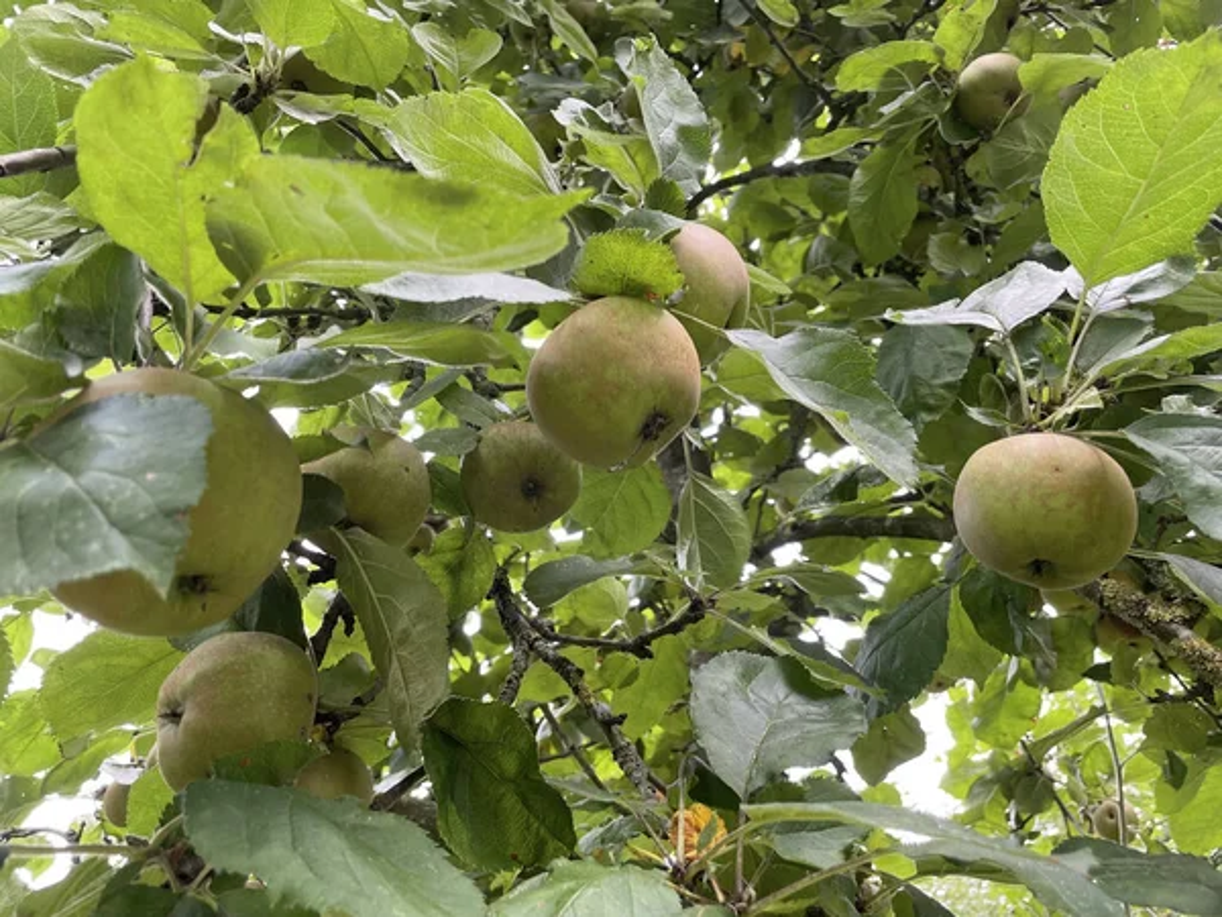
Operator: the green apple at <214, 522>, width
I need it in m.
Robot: 0.074
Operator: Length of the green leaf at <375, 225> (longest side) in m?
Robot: 0.093
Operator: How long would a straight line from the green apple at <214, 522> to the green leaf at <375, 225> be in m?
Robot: 0.093
